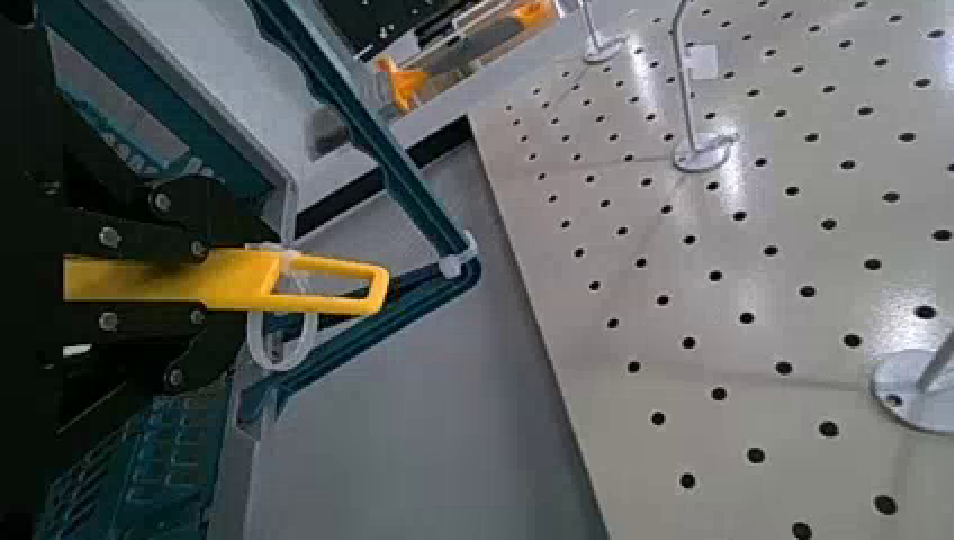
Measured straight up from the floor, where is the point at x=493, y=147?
30 millimetres
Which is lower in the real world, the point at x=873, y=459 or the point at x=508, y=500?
the point at x=508, y=500
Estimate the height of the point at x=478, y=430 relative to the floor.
0 millimetres
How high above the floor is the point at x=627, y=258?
33 millimetres
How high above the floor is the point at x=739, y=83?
31 millimetres
